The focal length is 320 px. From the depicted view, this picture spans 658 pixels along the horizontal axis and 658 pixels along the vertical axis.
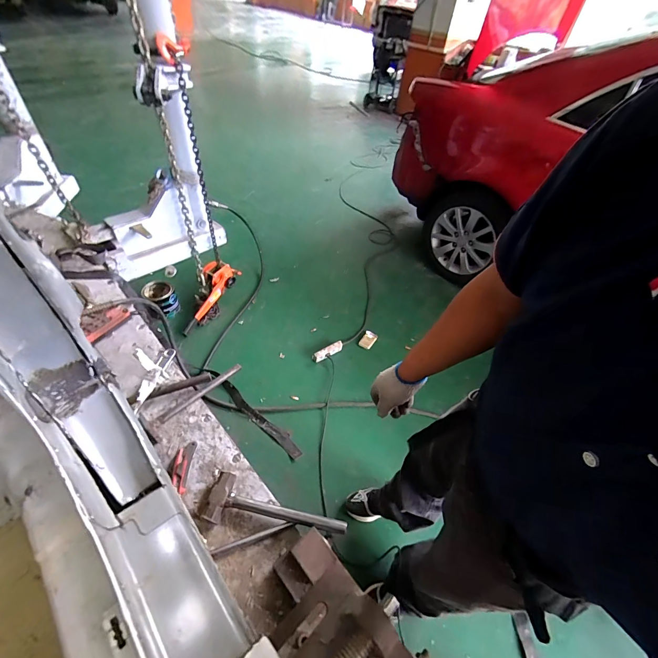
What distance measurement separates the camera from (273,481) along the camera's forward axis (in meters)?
1.274

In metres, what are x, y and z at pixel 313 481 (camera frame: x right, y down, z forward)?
(-0.062, 0.609, 1.299)

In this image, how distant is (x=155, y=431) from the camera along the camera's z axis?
0.848m

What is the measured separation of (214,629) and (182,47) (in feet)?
5.612

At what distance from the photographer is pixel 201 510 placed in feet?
2.471

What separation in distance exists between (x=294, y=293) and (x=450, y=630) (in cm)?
168.3

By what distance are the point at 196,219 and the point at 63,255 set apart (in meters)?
0.591

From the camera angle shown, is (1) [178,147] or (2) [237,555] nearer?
(2) [237,555]

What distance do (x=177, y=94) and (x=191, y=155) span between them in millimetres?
230

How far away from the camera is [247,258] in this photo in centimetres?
204.9

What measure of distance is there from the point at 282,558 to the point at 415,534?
0.618 m

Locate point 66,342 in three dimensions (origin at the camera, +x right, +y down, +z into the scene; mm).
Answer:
(-291, 15, 360)

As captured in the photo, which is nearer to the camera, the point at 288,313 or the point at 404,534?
the point at 404,534

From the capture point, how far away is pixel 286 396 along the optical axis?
5.084ft

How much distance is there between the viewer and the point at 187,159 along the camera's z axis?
56.18 inches

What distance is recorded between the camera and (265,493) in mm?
785

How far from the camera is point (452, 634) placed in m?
1.038

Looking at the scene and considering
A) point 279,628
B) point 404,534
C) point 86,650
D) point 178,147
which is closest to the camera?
point 86,650

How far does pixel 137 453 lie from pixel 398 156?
2.235 m

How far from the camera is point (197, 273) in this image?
5.853 ft

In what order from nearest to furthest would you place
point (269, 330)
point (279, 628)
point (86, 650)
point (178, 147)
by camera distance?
point (86, 650)
point (279, 628)
point (178, 147)
point (269, 330)

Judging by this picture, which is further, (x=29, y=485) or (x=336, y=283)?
(x=336, y=283)

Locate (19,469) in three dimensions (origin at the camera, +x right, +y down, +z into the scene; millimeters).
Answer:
(-352, 160, 369)
